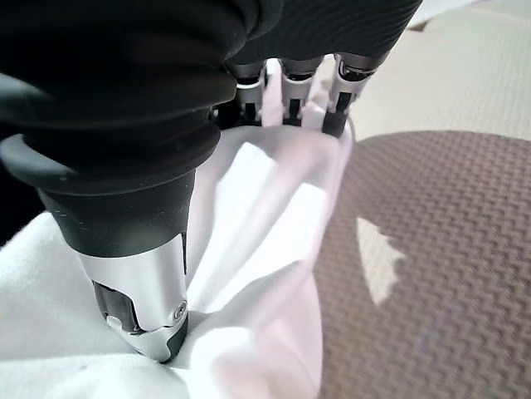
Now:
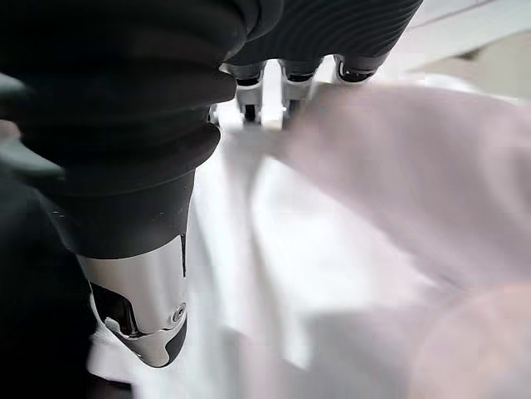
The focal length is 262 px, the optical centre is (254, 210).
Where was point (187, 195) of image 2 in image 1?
on the gripper
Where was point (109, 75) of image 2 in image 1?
on the gripper
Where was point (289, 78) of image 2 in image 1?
on the gripper
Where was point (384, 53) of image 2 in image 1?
on the gripper
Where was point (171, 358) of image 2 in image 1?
on the gripper
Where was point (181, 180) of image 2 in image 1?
on the gripper
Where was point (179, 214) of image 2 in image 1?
on the gripper
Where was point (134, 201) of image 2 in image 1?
on the gripper
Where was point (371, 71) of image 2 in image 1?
on the gripper
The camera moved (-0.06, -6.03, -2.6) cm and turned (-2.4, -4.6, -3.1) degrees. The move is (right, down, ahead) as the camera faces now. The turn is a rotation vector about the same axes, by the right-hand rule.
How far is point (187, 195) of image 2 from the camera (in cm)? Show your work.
Match in image 1: it moves with the camera, so can't triangulate
Estimated depth ≈ 6.8 cm
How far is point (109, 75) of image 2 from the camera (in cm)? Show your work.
Match in image 1: it moves with the camera, so can't triangulate
Estimated depth ≈ 3.9 cm
